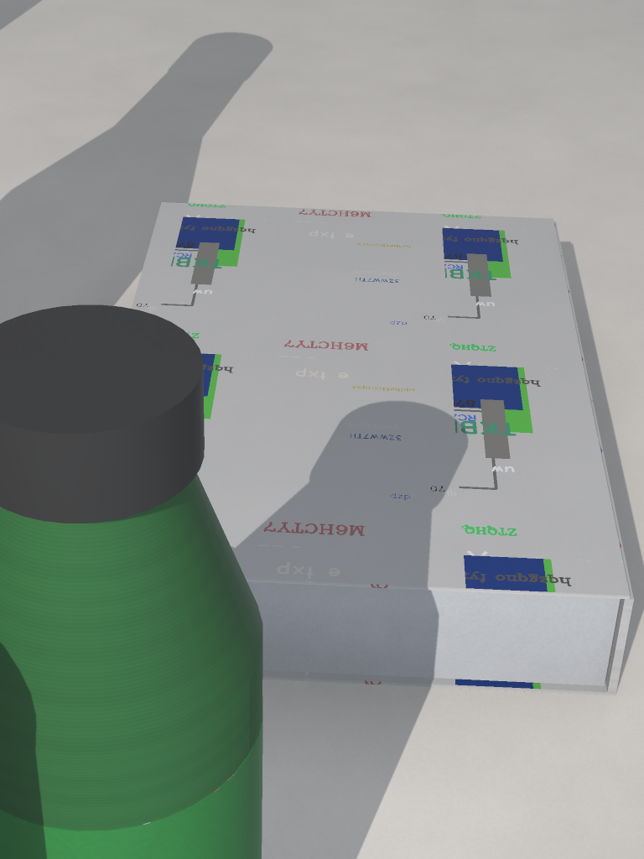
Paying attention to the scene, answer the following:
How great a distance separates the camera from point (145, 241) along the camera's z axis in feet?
1.723

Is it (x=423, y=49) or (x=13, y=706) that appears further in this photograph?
(x=423, y=49)

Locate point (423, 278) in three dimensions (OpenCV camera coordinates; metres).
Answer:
(0.030, -0.045, 0.446)

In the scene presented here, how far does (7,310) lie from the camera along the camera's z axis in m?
0.483

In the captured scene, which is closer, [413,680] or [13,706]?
[13,706]

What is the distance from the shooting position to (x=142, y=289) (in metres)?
0.435

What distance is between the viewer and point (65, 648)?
0.187 meters

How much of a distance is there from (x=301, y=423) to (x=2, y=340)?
19.5cm

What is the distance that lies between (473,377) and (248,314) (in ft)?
0.224

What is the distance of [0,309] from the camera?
1.584 feet

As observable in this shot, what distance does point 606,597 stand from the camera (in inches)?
12.97

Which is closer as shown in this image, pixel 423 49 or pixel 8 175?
pixel 8 175

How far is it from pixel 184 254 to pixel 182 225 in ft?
0.064

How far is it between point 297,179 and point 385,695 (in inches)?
10.87

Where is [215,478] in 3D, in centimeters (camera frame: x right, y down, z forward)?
(-2.5, 1.2, 36.0)

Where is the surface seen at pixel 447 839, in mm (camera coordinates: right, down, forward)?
(26, 84, 310)

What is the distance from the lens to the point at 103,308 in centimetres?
19.7

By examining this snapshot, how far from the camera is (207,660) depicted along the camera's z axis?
0.642 ft

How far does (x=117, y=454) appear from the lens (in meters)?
0.176

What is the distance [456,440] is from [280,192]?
21.1 centimetres

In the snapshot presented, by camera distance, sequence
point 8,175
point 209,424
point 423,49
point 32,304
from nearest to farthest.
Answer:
point 209,424 → point 32,304 → point 8,175 → point 423,49

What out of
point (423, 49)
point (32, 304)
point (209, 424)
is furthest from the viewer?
point (423, 49)

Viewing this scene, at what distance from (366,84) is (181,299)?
0.836ft
